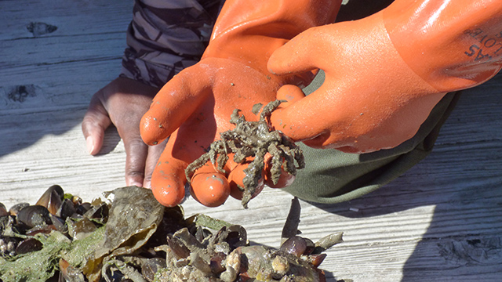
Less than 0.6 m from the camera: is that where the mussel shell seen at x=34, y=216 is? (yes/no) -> No.
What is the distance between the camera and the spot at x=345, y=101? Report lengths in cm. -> That's 71.5 cm.
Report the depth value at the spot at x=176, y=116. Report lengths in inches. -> It's about 28.8 in away.
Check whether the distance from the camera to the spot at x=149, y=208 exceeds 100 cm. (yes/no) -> No.
